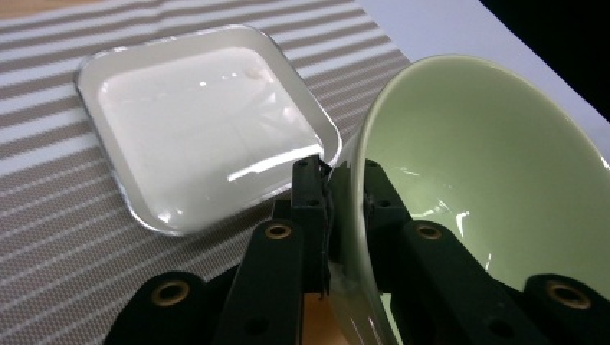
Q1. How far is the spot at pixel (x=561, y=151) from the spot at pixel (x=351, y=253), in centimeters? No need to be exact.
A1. 8 centimeters

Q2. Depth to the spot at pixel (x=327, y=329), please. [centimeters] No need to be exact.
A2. 19 centimeters

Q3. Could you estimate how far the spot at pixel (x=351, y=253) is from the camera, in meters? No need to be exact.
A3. 0.07 meters

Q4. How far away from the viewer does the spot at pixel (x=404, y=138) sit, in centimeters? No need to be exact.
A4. 12 centimeters

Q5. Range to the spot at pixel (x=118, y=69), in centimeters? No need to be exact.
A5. 23 centimeters

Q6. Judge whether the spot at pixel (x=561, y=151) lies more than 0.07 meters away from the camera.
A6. yes

